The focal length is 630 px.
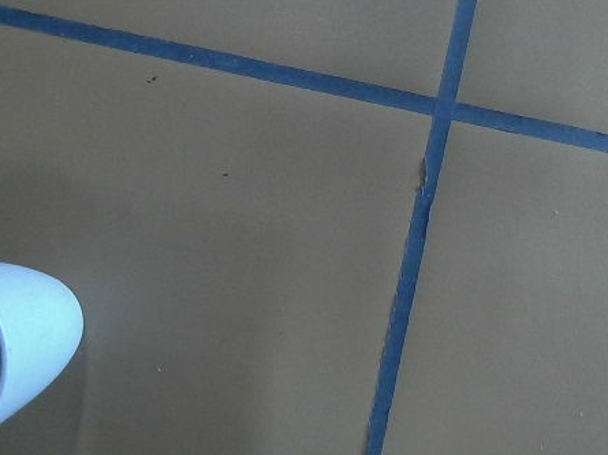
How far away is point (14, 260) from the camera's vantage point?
35.6cm

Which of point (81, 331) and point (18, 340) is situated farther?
point (81, 331)

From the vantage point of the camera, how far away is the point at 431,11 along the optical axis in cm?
34.5

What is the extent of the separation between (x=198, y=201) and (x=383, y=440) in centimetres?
16.6

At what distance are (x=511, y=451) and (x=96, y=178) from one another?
0.27 metres

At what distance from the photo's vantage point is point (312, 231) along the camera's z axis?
348 millimetres

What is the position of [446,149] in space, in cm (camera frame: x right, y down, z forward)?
(7.9, -4.3, 34.5)

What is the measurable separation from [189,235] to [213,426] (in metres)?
0.11

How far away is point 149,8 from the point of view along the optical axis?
0.35 m

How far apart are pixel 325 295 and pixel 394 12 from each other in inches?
6.32

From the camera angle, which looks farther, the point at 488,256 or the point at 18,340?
the point at 488,256

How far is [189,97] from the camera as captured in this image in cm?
35.1

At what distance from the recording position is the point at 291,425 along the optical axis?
349 mm

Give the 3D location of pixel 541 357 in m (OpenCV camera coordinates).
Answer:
(0.132, 0.072, 0.342)

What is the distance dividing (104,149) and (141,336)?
0.10 metres

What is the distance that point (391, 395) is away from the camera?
13.63 inches

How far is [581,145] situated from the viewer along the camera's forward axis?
13.42 inches

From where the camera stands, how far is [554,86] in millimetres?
342

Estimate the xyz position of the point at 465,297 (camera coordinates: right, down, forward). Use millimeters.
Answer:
(89, 39, 344)

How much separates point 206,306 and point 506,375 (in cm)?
17.0
